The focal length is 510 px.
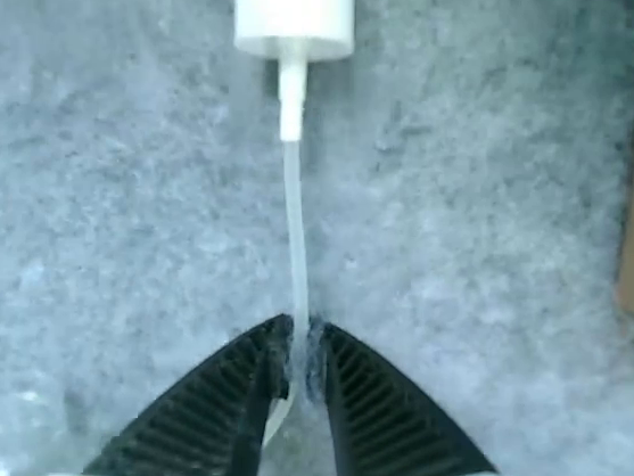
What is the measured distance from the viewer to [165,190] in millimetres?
116

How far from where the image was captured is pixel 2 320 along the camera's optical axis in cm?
12.5

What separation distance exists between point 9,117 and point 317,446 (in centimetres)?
10.3

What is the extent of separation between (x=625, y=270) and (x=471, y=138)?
0.043 m

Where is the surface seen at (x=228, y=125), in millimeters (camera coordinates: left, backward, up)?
(19, -112, 24)

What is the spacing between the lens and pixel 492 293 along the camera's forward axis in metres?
0.112

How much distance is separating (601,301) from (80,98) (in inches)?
4.80

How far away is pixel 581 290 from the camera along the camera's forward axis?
0.359 feet

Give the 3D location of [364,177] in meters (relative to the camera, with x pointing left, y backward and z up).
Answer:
(-0.010, -0.110, 0.013)

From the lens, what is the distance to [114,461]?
0.083 meters

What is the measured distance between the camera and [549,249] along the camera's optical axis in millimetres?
109

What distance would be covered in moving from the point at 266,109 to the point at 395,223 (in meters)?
0.037

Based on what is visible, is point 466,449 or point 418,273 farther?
point 418,273

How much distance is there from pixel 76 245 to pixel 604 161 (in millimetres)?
117

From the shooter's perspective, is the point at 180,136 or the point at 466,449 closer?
the point at 466,449

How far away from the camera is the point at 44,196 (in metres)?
0.119

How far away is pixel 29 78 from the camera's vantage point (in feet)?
0.378

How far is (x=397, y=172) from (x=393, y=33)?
0.028 meters

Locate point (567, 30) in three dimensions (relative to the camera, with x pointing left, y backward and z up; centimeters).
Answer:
(-5.0, -10.1, 4.2)

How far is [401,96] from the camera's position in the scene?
4.19 inches
